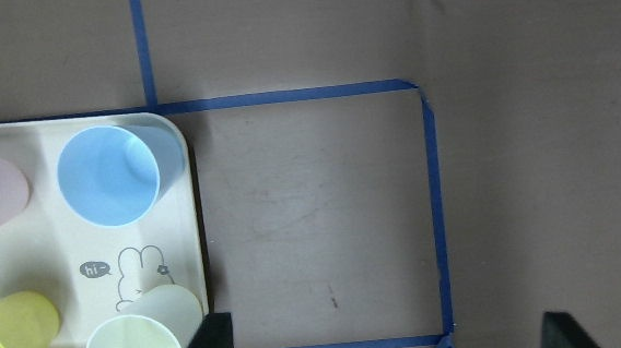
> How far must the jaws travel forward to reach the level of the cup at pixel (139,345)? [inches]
10.8 in
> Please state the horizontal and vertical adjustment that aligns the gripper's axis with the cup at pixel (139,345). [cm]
left: 20.4 cm and down: 15.7 cm
